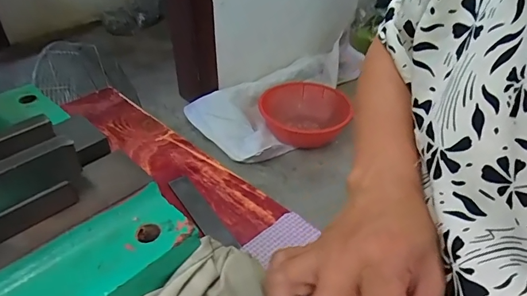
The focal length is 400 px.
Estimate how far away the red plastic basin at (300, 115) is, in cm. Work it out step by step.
Edge pixels: (259, 111), (353, 111)
Actual size ≈ 40.1 cm
Size in the image = 353 − 259 = 94 px
Distance from the camera = focal length × actual size / size in the image = 400 × 40.1 / 94 = 170.6 cm
